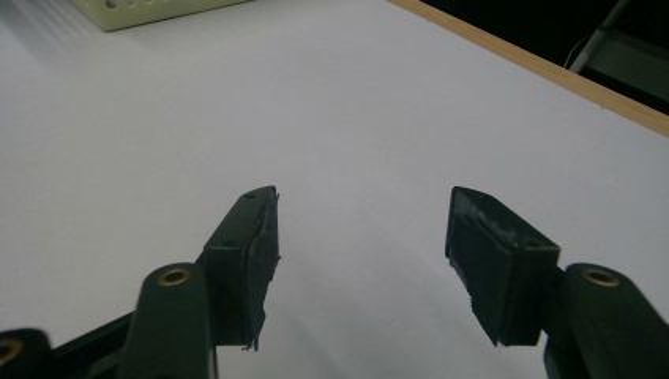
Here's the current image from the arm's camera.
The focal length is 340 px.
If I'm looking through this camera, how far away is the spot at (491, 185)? About 9.0 inches
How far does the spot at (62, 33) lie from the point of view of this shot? About 11.1 inches
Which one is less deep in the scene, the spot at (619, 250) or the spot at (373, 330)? The spot at (373, 330)
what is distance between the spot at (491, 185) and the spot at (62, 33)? About 14.0 inches
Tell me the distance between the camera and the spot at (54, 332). About 5.4 inches
